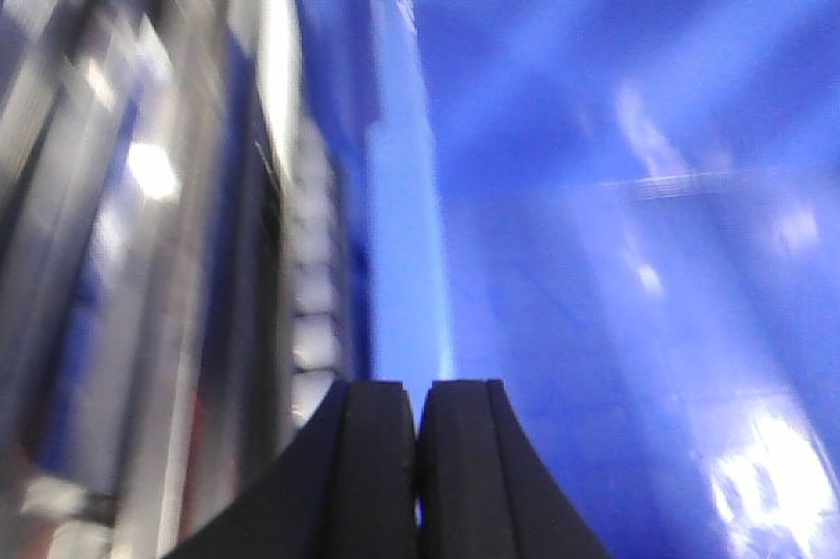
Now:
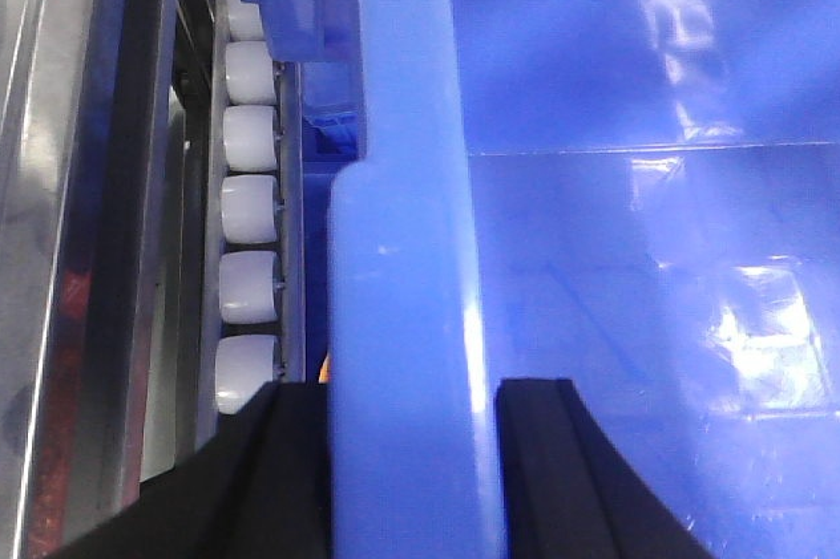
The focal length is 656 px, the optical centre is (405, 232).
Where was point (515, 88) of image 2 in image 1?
[494, 151]
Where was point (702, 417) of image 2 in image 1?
[642, 356]
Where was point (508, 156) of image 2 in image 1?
[498, 203]
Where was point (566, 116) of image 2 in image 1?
[532, 171]
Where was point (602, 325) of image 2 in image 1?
[568, 302]
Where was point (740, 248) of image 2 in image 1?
[662, 252]
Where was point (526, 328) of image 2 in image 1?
[516, 305]
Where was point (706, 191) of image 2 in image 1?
[636, 219]
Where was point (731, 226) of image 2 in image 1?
[655, 239]
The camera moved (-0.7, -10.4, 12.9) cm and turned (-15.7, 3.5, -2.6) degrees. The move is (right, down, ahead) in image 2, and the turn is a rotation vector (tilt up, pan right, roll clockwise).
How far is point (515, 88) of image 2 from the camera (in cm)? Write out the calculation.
Match in image 1: (494, 151)
Lens distortion: small
With the camera's turn undone = (494, 151) rotated by (15.7, -3.5, 2.6) degrees = (466, -38)
Shift in y = -38 − 88 = -126 px
Pixels from centre = -38 − 232 = -270 px
Depth = (focal length × move down − pixels from centre × move ahead) / shift = (656 × (-10.4) − (-270) × 12.9) / (-126) = (-6822.4 − (-3483)) / (-126) = -3339.4 / (-126) = 26.5 cm
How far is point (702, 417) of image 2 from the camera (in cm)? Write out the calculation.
Match in image 1: (642, 356)
Lens distortion: small
With the camera's turn undone = (642, 356) rotated by (15.7, -3.5, 2.6) degrees = (593, 183)
Shift in y = 183 − 417 = -234 px
Pixels from centre = 183 − 232 = -49 px
Depth = (focal length × move down − pixels from centre × move ahead) / shift = (656 × (-10.4) − (-49) × 12.9) / (-234) = (-6822.4 − (-632.1)) / (-234) = -6190.3 / (-234) = 26.5 cm
